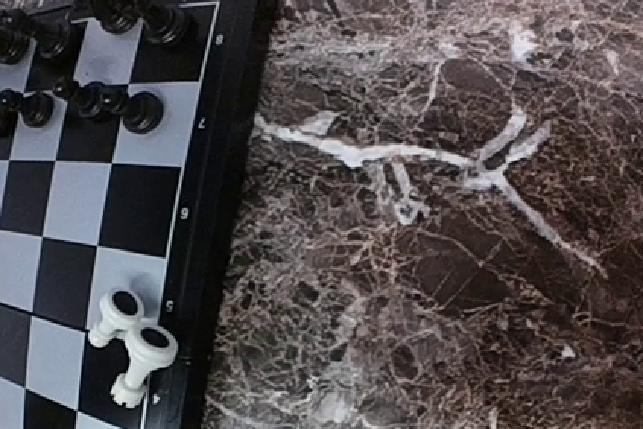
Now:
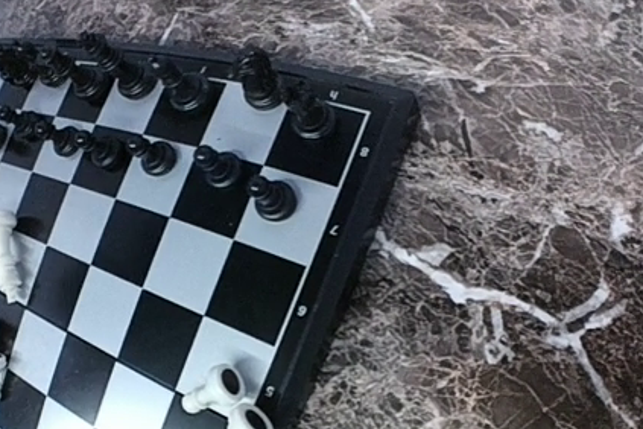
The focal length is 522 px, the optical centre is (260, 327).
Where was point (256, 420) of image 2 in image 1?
[156, 337]
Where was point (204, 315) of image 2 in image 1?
[98, 246]
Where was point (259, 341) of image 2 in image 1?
[150, 257]
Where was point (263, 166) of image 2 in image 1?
[129, 85]
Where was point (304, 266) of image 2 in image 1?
[180, 168]
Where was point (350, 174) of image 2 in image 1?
[209, 64]
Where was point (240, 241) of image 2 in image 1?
[118, 162]
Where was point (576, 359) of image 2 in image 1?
[505, 199]
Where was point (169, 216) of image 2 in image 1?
[55, 160]
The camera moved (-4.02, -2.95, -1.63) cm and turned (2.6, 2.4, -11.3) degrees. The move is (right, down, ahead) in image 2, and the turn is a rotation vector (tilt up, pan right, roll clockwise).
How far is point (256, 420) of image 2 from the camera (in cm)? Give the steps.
Match in image 1: (156, 337)
Lens distortion: small
With the camera's turn undone = (156, 337) rotated by (-2.6, -2.4, 11.3) degrees = (131, 338)
Shift in x = 131 - 256 = -125 px
Pixels from centre = 131 - 260 = -129 px
Depth = (focal length * move right - pixels from centre * move ahead) / shift = (522 * (-4.02) - (-129) * (-1.63)) / (-125) = (-2098.44 - 210.27) / (-125) = -2308.71 / (-125) = 18.5 cm
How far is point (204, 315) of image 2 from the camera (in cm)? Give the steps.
Match in image 1: (98, 246)
Lens distortion: too large to triangulate
Depth ~ 20.2 cm
